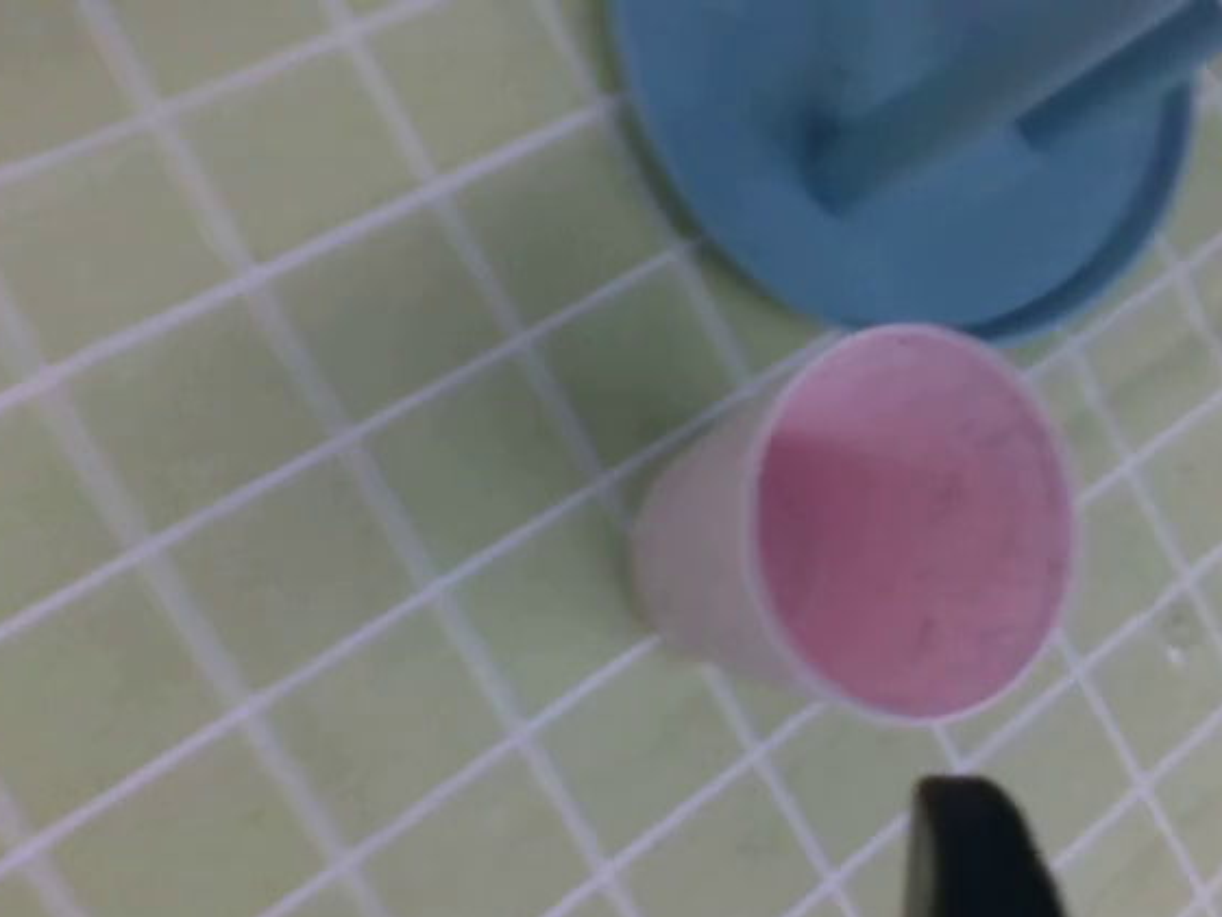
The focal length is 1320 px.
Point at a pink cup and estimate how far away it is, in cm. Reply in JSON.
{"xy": [857, 543], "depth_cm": 31.3}
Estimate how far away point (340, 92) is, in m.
0.31
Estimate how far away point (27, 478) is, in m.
0.27
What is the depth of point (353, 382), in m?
0.30
